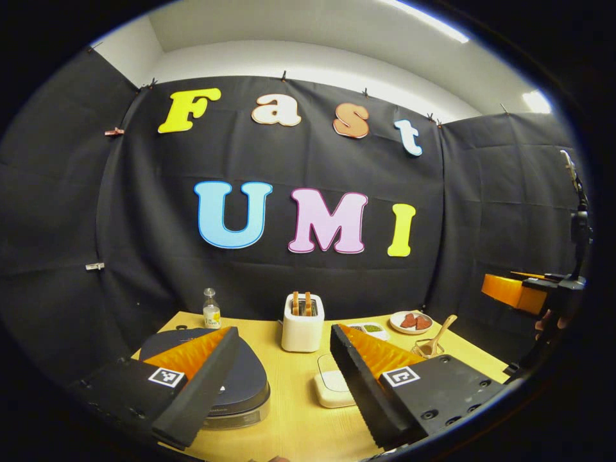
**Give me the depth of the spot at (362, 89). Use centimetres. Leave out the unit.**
96.3

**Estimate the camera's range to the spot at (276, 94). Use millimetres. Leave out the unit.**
834

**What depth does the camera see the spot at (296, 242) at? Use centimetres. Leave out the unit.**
87.2

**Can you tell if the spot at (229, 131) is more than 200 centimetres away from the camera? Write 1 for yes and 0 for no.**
0

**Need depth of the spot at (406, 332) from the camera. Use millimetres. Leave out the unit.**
654

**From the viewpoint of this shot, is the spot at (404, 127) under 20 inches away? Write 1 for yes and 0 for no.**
0

